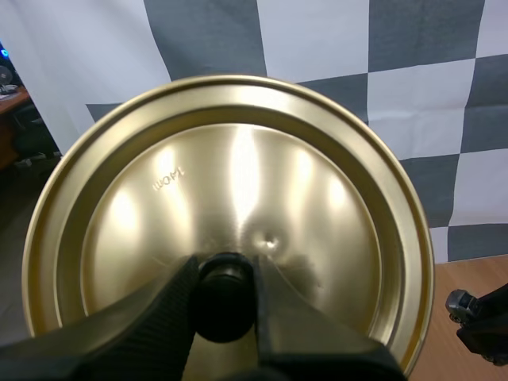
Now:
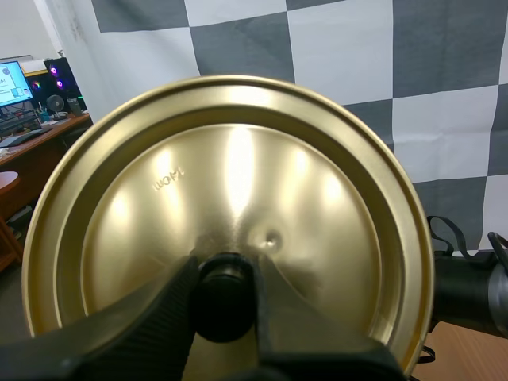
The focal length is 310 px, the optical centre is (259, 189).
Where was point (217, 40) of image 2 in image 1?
[174, 5]
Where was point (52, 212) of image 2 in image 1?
moved
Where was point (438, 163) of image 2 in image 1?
[413, 141]
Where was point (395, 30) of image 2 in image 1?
out of view
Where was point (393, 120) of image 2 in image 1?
[368, 96]
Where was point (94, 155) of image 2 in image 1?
moved
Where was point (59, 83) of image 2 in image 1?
[3, 52]
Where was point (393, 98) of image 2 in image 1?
[368, 73]
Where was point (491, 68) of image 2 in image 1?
[469, 41]
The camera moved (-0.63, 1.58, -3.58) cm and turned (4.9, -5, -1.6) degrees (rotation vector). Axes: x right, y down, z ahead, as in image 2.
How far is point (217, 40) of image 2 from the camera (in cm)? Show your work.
Same point in image 1: (174, 5)
Lens distortion: small
Without the rotation = (174, 5) rotated by (-4.9, 5, 1.6) degrees = (210, 40)
Shift in x = 210 - 217 = -7 px, too small to triangulate
Estimated depth ≈ 49.8 cm
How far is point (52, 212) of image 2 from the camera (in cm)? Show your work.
Same point in image 1: it moved, so can't triangulate
Estimated depth ≈ 14.1 cm
